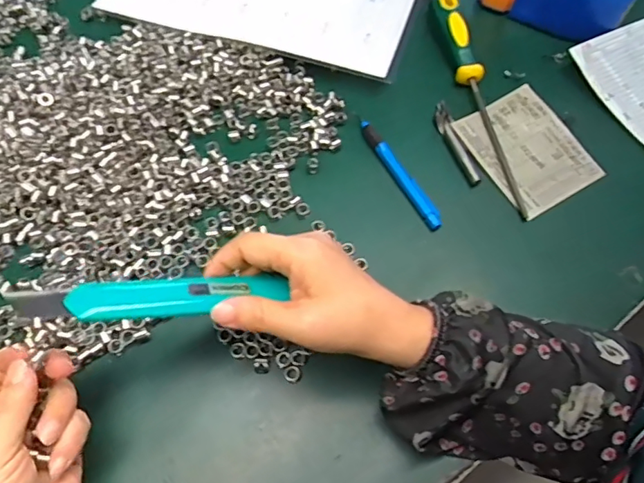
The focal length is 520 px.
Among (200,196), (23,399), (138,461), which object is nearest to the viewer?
(23,399)

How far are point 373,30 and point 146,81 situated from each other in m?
0.214

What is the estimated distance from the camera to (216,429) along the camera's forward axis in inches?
13.69

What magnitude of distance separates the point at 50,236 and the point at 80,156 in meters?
0.070

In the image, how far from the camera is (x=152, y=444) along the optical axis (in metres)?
0.344

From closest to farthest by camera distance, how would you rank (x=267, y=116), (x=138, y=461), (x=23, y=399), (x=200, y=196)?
(x=23, y=399) < (x=138, y=461) < (x=200, y=196) < (x=267, y=116)

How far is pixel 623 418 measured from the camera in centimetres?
29.8

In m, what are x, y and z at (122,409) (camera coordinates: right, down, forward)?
(-0.136, 0.114, 0.353)

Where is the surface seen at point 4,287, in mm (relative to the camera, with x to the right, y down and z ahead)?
(-235, 34, 387)

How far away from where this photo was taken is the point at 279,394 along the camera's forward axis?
0.363 meters

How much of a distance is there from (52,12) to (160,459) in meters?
0.444

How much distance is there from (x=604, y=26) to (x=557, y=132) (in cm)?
14.4

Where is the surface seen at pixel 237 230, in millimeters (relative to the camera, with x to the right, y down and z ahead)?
(-67, -8, 415)

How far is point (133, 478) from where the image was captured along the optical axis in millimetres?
336

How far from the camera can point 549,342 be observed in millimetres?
313

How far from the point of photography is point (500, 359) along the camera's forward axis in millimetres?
298

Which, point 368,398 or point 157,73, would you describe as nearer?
point 368,398

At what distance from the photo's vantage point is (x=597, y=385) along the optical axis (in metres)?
0.300

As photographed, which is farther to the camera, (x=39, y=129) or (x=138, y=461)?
(x=39, y=129)

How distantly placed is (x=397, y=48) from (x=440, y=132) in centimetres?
8.9

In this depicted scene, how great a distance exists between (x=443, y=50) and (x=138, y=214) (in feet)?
1.068

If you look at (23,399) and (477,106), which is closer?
(23,399)

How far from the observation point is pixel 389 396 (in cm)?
32.7
